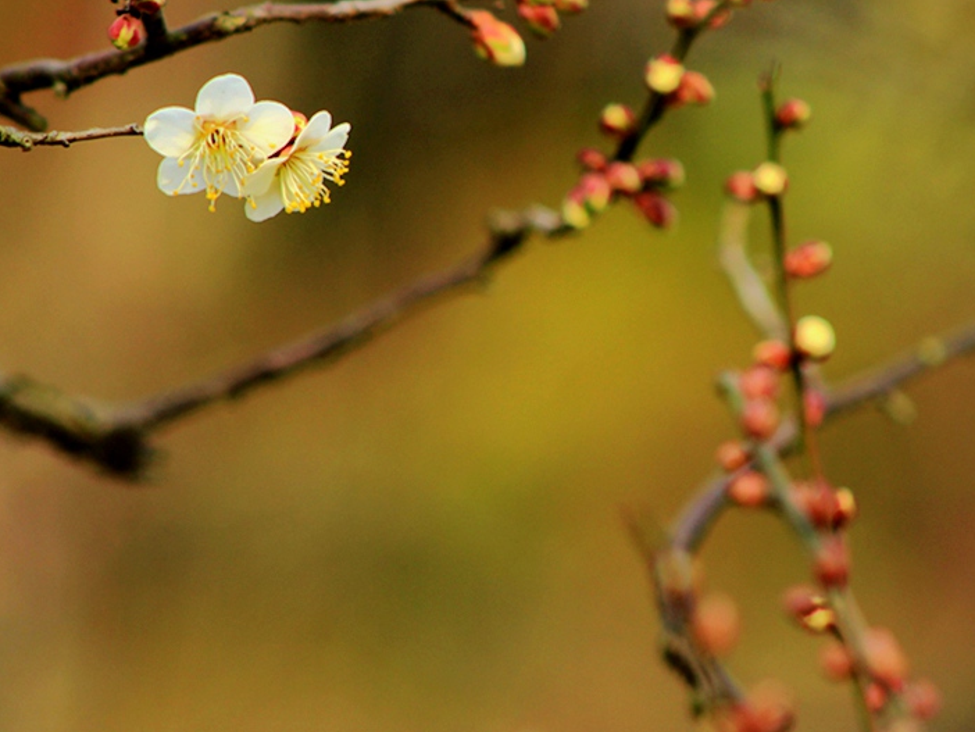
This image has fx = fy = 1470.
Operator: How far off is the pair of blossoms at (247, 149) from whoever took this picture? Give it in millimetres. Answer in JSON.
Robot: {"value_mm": 306}
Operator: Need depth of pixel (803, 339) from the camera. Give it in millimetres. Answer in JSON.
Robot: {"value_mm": 319}
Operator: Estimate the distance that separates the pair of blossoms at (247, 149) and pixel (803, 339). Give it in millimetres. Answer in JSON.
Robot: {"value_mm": 125}
